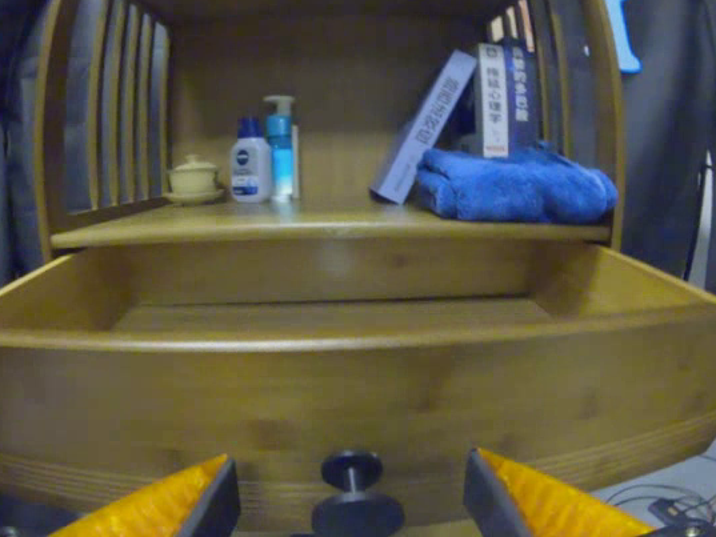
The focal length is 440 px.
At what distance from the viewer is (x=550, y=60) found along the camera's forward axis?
1.451 ft

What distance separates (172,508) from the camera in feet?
0.315

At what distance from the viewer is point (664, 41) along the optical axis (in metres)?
0.696

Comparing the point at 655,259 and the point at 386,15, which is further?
the point at 655,259

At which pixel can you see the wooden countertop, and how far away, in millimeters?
[318, 227], 354 millimeters

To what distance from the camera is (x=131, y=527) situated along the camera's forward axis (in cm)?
8.1

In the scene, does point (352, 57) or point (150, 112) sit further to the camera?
point (352, 57)

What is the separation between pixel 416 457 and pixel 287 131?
541 millimetres

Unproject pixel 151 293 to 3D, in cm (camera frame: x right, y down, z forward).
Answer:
(-23.3, 3.0, 45.4)

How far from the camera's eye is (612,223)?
0.357 m

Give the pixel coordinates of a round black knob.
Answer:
[354, 493]

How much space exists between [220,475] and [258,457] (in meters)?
0.038

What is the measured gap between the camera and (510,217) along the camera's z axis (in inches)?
14.06

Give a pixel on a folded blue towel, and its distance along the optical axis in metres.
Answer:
(515,185), 0.346 metres

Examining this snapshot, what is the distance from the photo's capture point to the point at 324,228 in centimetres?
35.4

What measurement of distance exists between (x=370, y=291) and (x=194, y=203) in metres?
0.296

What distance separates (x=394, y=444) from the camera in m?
0.159

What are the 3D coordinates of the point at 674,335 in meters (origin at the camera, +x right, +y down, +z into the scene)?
(0.145, 0.032, 0.160)

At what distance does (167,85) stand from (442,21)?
46.8 centimetres

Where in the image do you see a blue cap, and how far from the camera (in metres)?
(251,129), 0.567 metres

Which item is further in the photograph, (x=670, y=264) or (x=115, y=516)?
(x=670, y=264)

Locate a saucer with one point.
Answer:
(194, 180)

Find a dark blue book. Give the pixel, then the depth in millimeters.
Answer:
(519, 99), 493 millimeters
